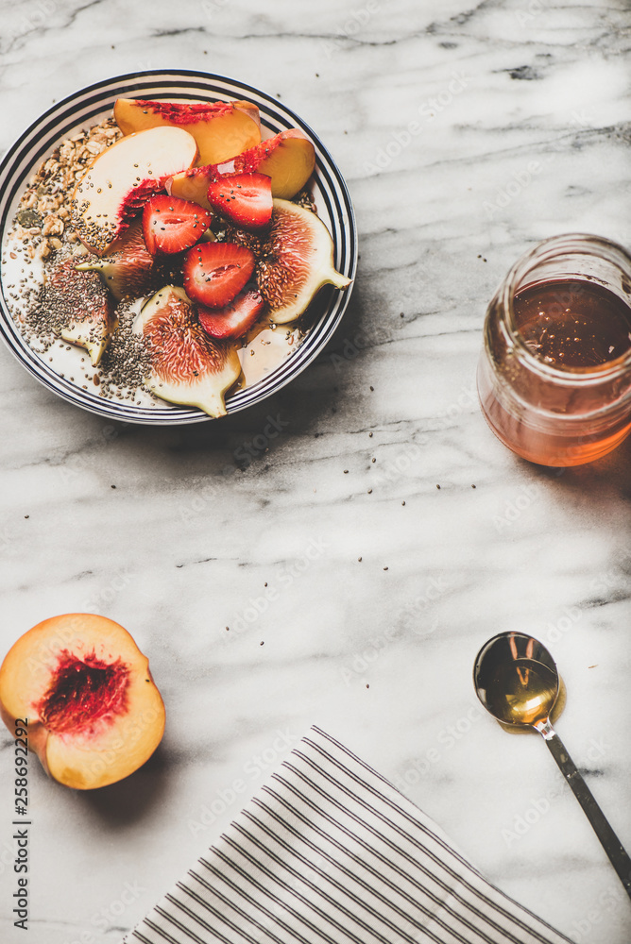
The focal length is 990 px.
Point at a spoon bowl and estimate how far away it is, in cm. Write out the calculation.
Position in the image: (517, 680)
Edges: (497, 635), (537, 729)
Apparent size = √((537 - 497)² + (729 - 635)²) = 102 px
Actual size ≈ 4.2 cm
Distance from the camera = focal length × actual size / apparent size = 990 × 4.2 / 102 = 40.8 cm
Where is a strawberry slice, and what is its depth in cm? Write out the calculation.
Position in the image: (216, 272)
Edges: (185, 289), (253, 253)
Apparent size = √((253 - 185)² + (289 - 253)²) = 77 px
Actual size ≈ 3.1 cm
Distance from the camera = focal length × actual size / apparent size = 990 × 3.1 / 77 = 39.9 cm
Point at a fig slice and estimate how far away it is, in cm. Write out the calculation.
Position in the image: (185, 354)
Edges: (152, 297), (221, 415)
Apparent size = √((221 - 152)² + (415 - 297)²) = 137 px
Actual size ≈ 5.6 cm
Distance from the camera = focal length × actual size / apparent size = 990 × 5.6 / 137 = 40.5 cm
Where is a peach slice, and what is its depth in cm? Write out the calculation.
Position in the image: (259, 160)
Edges: (166, 188), (314, 154)
Apparent size = √((314 - 166)² + (188 - 154)²) = 152 px
Actual size ≈ 6.2 cm
Distance from the camera = focal length × actual size / apparent size = 990 × 6.2 / 152 = 40.4 cm
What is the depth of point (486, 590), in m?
0.419
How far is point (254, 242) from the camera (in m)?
0.412
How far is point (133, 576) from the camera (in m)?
0.425
